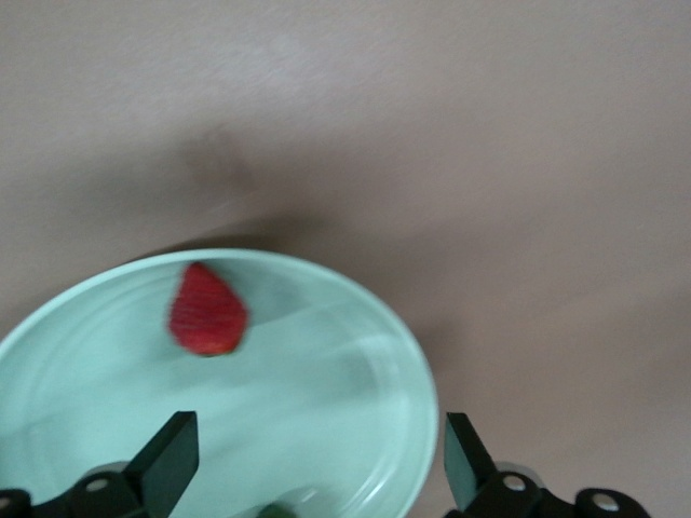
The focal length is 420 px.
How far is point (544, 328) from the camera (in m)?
0.234
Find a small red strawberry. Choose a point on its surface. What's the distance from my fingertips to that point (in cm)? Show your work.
Where the fingertips would meet: at (322, 421), depth ≈ 16.4 cm
Small red strawberry: at (207, 323), depth ≈ 15.7 cm
Forward = object depth − fingertip depth = 15.7 − 16.4 = -0.7 cm
Right of the fingertips ≈ -4.3 cm
Down from the fingertips ≈ -4.0 cm
Distance = √(forward² + right² + down²) = √((-0.7)² + (-4.3)² + (-4.0)²) = 5.9 cm
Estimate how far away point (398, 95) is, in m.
0.180
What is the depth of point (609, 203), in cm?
22.0
